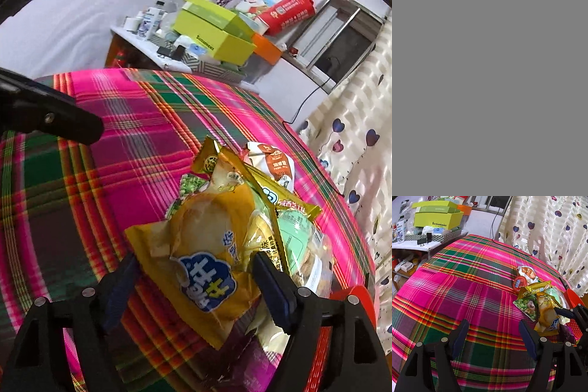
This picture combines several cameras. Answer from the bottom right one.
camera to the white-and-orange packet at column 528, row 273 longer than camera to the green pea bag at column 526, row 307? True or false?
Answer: true
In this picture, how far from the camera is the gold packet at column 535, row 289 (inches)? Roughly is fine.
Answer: 8 in
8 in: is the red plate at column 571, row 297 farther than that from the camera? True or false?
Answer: true
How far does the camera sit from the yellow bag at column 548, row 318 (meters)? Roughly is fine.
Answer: 0.15 m
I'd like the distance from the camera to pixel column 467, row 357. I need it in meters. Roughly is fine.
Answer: 0.11 m
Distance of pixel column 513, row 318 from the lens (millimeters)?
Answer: 183 mm
